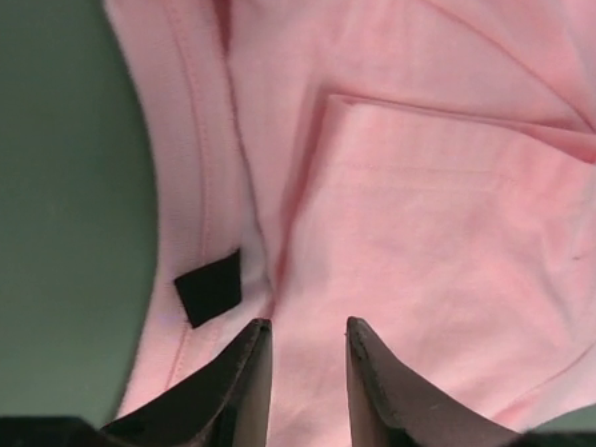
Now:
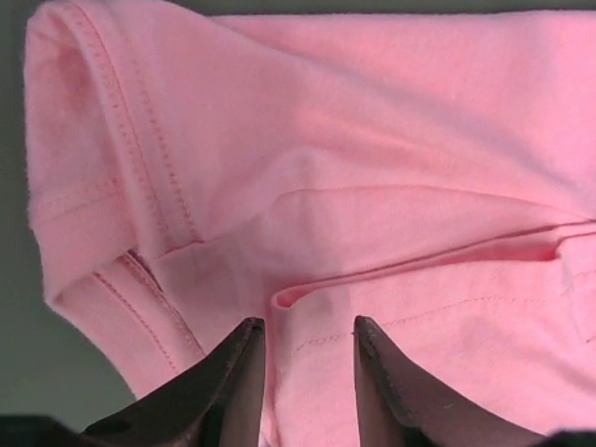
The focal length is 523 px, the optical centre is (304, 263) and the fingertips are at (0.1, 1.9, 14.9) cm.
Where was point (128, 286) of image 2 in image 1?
[192, 20]
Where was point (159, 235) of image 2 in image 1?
out of view
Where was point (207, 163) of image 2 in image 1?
out of view
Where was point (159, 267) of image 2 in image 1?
[243, 1]
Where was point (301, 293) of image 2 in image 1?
[358, 102]
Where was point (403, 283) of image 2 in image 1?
[446, 129]
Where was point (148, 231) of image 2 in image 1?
out of view
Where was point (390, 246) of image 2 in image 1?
[446, 88]
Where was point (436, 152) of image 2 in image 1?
[516, 5]
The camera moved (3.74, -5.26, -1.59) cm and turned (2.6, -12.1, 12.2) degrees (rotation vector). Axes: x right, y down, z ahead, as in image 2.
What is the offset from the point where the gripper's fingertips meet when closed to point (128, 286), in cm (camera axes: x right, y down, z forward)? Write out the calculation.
Match in image 1: (192, 20)
Lens distortion: small
With the camera's turn undone = (192, 20) rotated by (-2.6, 12.1, -12.2) degrees = (261, 71)
Shift in y = 71 - 286 = -215 px
Pixels from centre = 71 - 263 = -192 px
Depth = (focal length · move down - pixels from centre · move ahead) / shift = (523 · (-5.26) - (-192) · (-1.59)) / (-215) = (-2750.98 - 305.28) / (-215) = -3056.26 / (-215) = 14.2 cm
Right of the camera = (x - centre x) · depth / focal length = (128 - 304) · 14.2 / 523 = -4.8 cm
Down from the camera = (y - centre y) · depth / focal length = (286 - 263) · 14.2 / 523 = 0.6 cm
From the fingertips = (right, down, depth) - fingertips = (-4.8, 0.6, 14.2) - (0.1, 1.9, 14.9) = (-4.9, -1.3, -0.7) cm
Would closing now pinch that exact spot? maybe
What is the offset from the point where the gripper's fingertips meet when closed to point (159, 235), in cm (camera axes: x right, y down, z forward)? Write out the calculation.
Match in image 1: out of view, so can't triangulate
Depth ≈ 13.1 cm
Right of the camera = (x - centre x) · depth / focal length = (159 - 304) · 13.1 / 523 = -3.6 cm
Down from the camera = (y - centre y) · depth / focal length = (235 - 263) · 13.1 / 523 = -0.7 cm
From the fingertips = (right, down, depth) - fingertips = (-3.6, -0.7, 13.1) - (0.1, 1.9, 14.9) = (-3.7, -2.6, -1.8) cm
Would closing now pinch that exact spot? no
